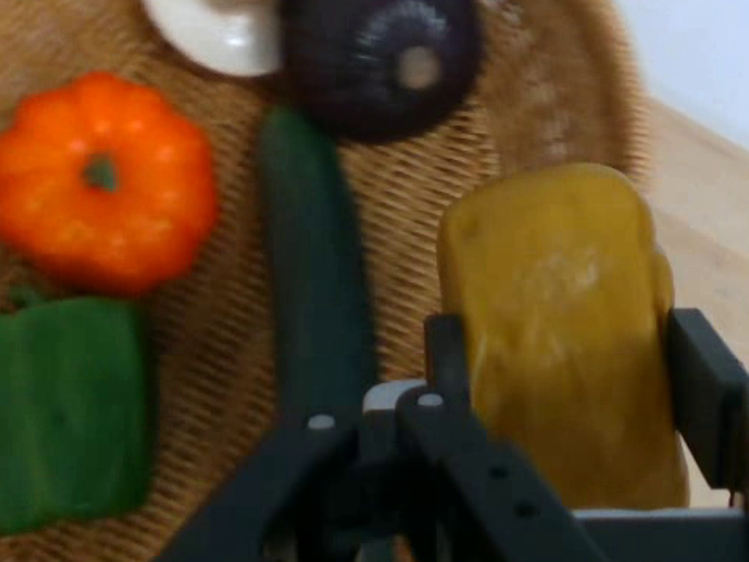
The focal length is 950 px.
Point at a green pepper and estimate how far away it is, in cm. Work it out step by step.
Position in the image: (46, 379)
Edge pixels: (36, 301), (71, 519)
Size in pixels = √((71 - 36)² + (519 - 301)²) = 221 px
Actual size ≈ 7.3 cm
Depth = focal length × actual size / size in pixels = 950 × 7.3 / 221 = 31.4 cm
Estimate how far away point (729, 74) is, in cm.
45.2
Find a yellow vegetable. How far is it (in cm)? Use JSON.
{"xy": [556, 277], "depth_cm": 19.3}
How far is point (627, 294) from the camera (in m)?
0.192
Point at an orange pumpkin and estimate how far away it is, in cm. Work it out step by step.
Position in the image: (102, 176)
Edge pixels: (16, 118), (197, 254)
Size in pixels = √((197 - 16)² + (254 - 118)²) = 226 px
Actual size ≈ 8.0 cm
Depth = focal length × actual size / size in pixels = 950 × 8.0 / 226 = 33.6 cm
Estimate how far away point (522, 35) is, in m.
0.404
